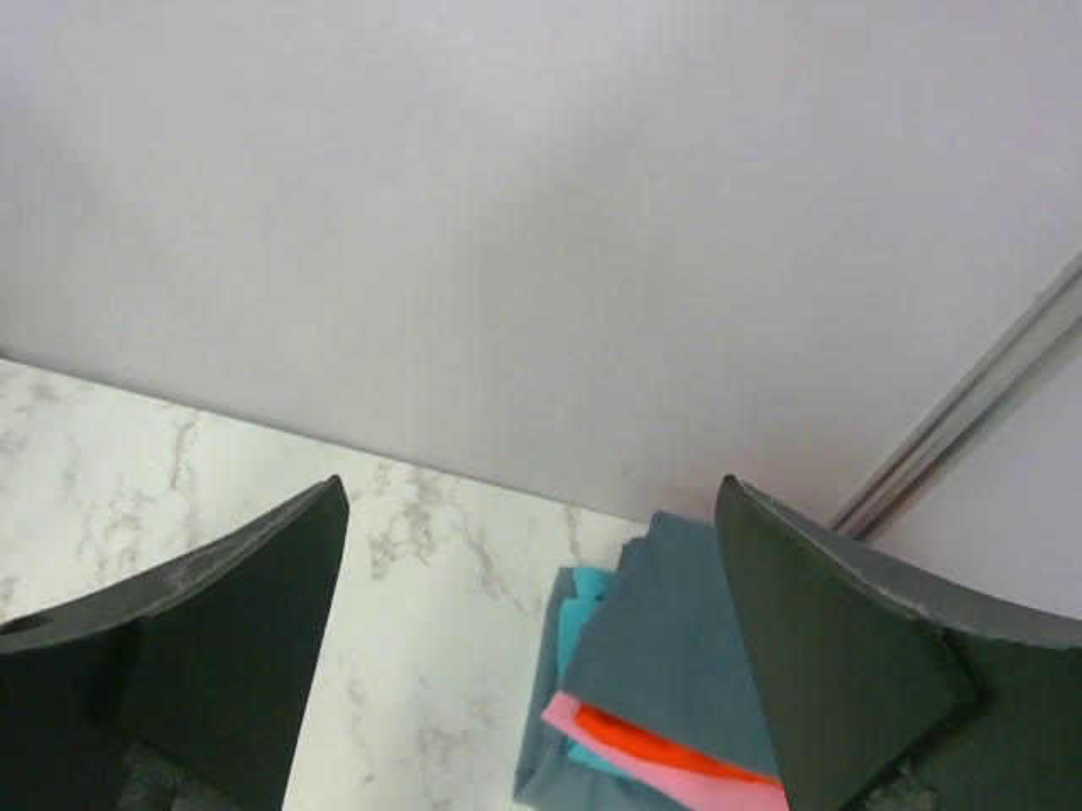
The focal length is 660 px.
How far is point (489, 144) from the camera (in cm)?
43.7
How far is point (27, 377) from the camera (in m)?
0.719
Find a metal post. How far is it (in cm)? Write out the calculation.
Location: (988, 396)
Opposite edges: (954, 389), (993, 426)
Span in the image = √((993 − 954)² + (426 − 389)²) = 54 px
Actual span ≈ 3.7 cm
Distance = focal length × actual span / span in the image = 660 × 3.7 / 54 = 45.2 cm
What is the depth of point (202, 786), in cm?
8.7
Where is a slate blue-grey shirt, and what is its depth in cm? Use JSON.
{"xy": [692, 642], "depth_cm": 48.9}
